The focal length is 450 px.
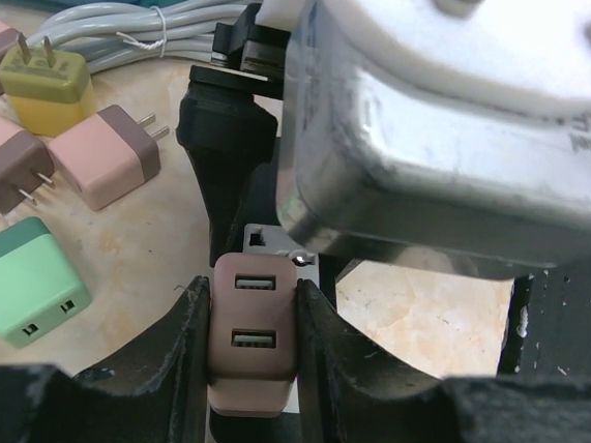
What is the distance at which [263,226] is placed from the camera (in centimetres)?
20.5

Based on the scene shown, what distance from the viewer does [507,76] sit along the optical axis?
0.154ft

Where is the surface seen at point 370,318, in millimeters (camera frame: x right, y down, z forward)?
(38, 50, 234)

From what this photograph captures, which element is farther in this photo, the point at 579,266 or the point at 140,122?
the point at 579,266

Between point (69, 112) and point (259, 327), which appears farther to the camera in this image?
point (69, 112)

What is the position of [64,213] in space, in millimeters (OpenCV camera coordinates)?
(-124, -4, 230)

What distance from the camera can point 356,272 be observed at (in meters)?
0.246

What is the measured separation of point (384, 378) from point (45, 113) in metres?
0.236

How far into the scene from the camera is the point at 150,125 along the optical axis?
27.2cm

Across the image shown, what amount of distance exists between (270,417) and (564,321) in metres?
0.186

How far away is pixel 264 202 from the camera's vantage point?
8.39 inches

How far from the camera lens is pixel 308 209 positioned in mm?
55

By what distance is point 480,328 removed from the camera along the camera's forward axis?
0.243 meters

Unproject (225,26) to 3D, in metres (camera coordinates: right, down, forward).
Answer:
(-0.027, -0.075, 0.171)

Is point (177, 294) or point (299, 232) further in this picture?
point (177, 294)

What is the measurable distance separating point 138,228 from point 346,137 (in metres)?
0.210

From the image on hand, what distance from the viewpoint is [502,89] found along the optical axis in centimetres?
4.7

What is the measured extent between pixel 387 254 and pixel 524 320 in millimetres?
222

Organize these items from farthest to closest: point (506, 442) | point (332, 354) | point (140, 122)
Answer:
point (140, 122)
point (332, 354)
point (506, 442)

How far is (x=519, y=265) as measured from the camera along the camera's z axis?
63mm

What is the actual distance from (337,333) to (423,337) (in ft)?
0.498

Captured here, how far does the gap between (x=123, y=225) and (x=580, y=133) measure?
22.1 centimetres

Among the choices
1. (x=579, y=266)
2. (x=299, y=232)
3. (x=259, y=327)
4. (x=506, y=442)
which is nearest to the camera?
(x=506, y=442)
